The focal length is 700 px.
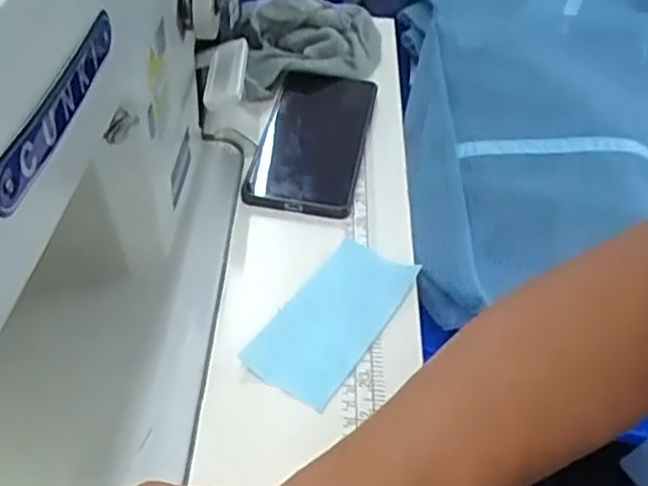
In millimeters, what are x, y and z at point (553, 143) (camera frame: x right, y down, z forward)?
(248, -108, 761)

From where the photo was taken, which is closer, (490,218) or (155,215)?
(155,215)

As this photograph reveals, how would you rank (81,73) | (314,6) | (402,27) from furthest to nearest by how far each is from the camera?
(402,27)
(314,6)
(81,73)

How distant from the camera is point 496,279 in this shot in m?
0.778

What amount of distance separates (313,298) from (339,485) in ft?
0.506

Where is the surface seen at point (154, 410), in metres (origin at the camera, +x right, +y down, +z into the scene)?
(-0.092, 0.092, 0.378)

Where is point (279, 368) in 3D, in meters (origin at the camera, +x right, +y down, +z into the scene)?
(-0.025, 0.070, 0.387)

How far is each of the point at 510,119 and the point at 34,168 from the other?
2.756 ft

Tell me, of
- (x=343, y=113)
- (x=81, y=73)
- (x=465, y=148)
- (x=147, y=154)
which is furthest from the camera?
(x=465, y=148)

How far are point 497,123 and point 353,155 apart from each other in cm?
51.9

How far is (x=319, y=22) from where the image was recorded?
2.038 feet

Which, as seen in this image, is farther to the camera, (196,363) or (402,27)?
(402,27)

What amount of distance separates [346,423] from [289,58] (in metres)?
0.331

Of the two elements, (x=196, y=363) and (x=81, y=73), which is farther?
(x=196, y=363)

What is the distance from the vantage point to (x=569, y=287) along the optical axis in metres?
0.358

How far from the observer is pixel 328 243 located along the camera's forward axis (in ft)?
1.584

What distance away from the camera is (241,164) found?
0.520 metres

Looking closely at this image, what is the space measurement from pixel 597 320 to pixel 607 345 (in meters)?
0.013

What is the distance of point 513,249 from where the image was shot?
2.542 ft

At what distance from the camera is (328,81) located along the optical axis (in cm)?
59.9

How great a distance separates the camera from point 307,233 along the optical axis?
0.482 meters

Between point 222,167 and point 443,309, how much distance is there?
0.274 metres

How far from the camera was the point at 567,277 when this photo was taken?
0.362 m
